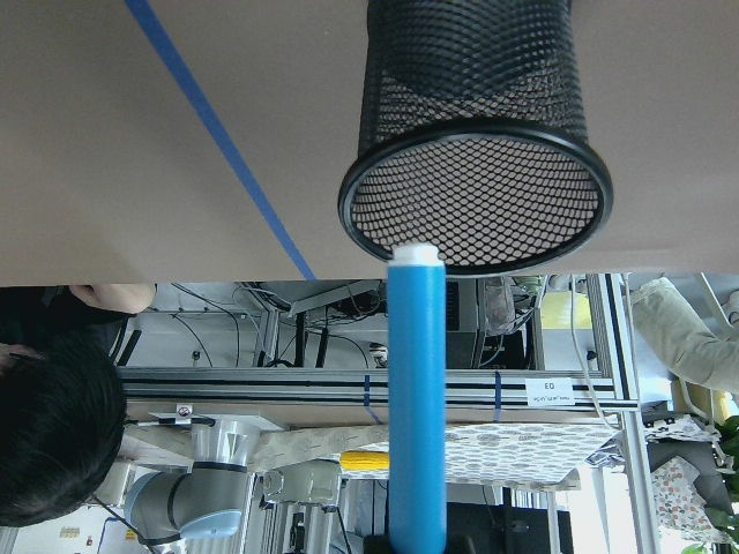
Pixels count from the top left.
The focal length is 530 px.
**How far off is the blue pen located at (416, 394) from whoever took this picture (inches)?**
Approx. 4.7 in.

**Is it point (624, 64) or point (210, 128) that's closer to the camera?**
Point (624, 64).

**Which of point (532, 455) and point (180, 82) is the camera farther from?**
Point (532, 455).

**Is it point (537, 45) or point (208, 81) that's closer to the camera?**
Point (537, 45).

